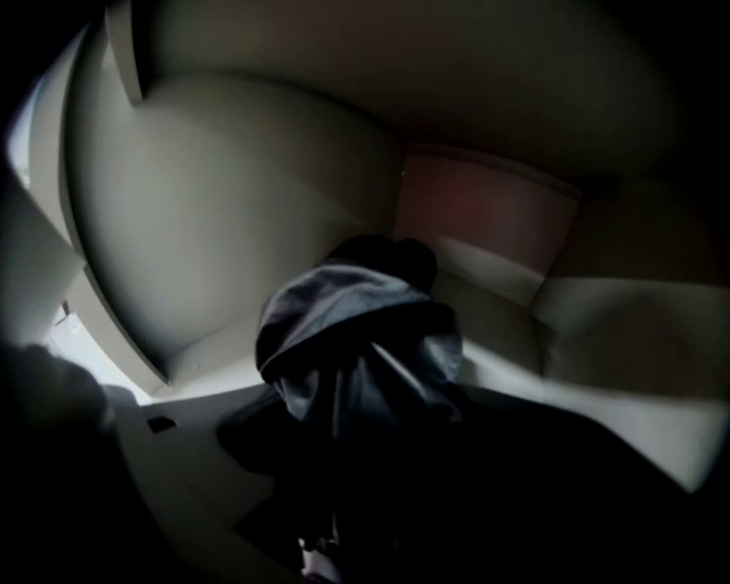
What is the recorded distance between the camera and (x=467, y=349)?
16.4 cm

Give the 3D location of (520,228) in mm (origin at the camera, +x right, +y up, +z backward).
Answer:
(238, 98, -206)

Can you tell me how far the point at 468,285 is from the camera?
286 mm

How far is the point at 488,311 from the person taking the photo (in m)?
0.22

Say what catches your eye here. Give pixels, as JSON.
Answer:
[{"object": "umbrella", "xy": [355, 355]}]

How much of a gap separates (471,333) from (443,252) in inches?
6.75

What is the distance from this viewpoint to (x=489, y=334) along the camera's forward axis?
0.598 ft

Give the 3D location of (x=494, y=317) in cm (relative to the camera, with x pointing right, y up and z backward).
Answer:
(18.3, -3.7, -21.3)

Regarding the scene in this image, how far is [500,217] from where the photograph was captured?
21.9 centimetres

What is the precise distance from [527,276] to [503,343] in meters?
0.15

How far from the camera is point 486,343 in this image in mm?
170

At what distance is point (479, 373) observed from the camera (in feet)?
0.48

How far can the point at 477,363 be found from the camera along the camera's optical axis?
15.1 cm
